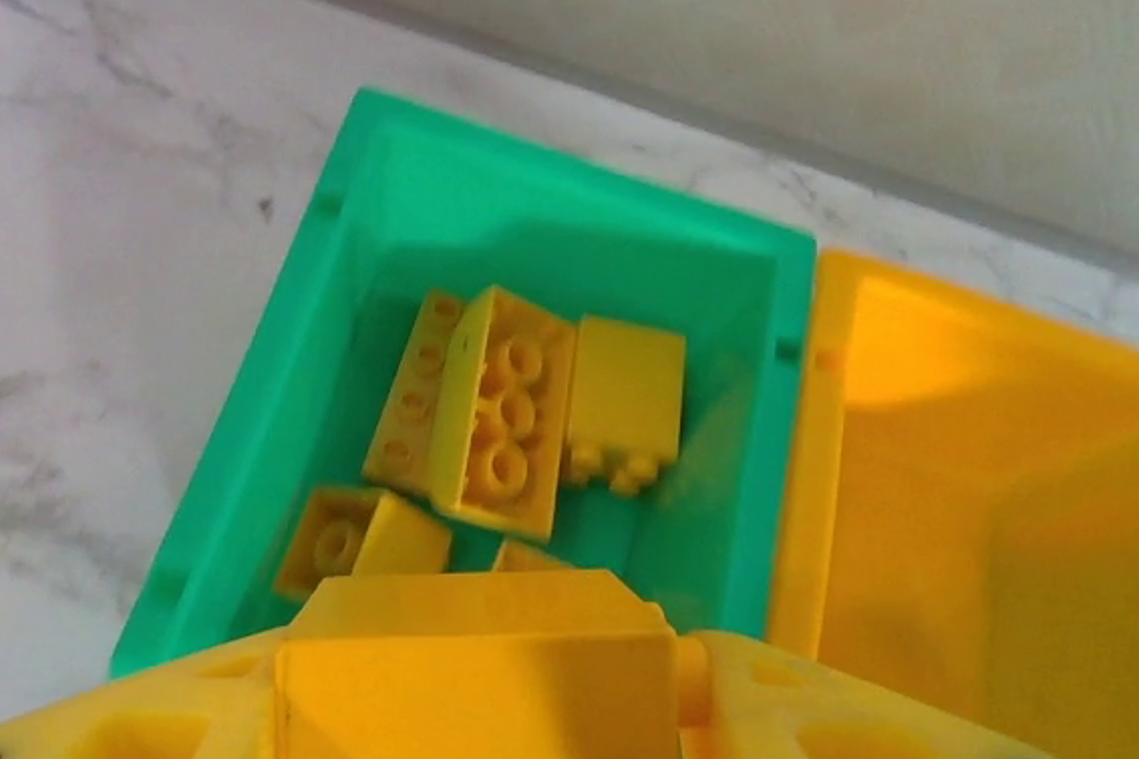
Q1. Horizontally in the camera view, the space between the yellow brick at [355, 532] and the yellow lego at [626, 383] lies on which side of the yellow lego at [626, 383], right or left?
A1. left

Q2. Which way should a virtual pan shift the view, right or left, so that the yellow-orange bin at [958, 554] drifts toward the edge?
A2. left

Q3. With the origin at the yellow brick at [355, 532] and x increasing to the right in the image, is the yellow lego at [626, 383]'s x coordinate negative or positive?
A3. positive

